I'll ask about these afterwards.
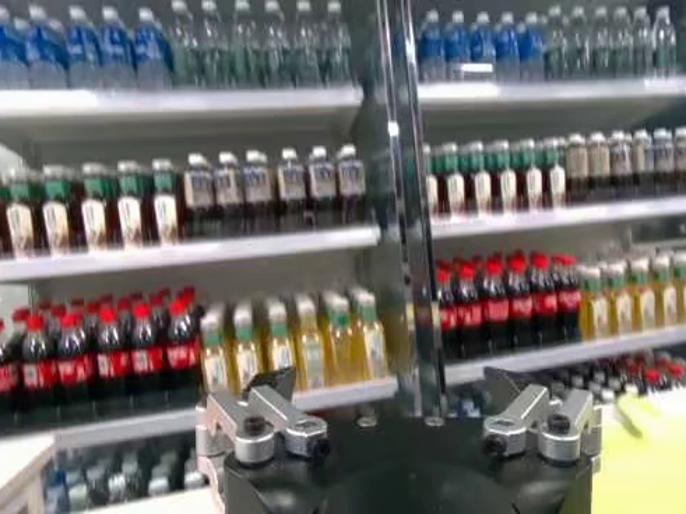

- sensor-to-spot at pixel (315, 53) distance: 90.2 cm
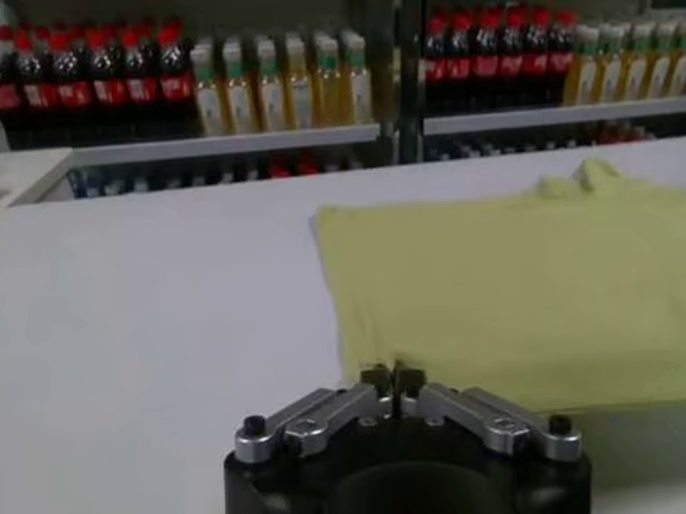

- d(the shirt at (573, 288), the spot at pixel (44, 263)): 52.6 cm
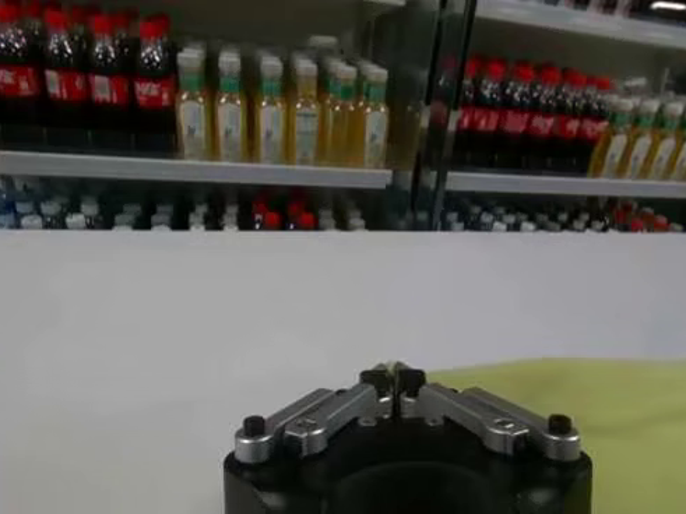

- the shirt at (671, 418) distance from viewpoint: 26.1 cm
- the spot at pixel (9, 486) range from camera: 19.4 cm
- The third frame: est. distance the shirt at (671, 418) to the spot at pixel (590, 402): 4.8 cm
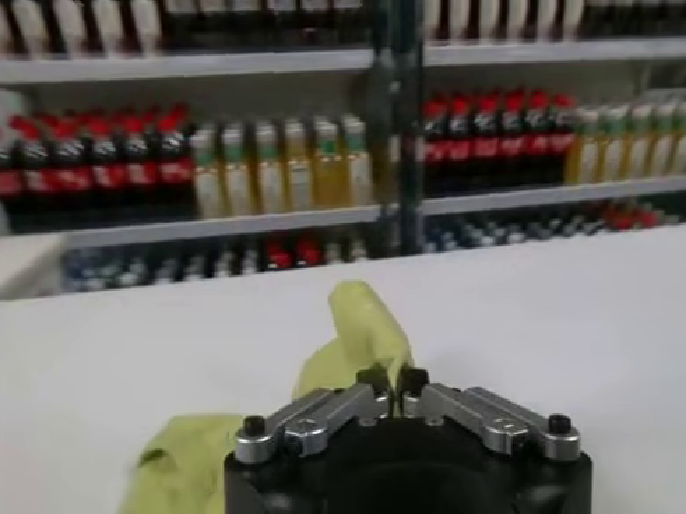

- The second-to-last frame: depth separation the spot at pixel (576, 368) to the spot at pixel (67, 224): 63.5 cm
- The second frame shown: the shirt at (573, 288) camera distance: 40.1 cm
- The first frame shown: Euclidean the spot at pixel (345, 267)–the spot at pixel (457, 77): 46.2 cm
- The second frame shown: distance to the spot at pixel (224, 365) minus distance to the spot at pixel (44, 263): -14.4 cm
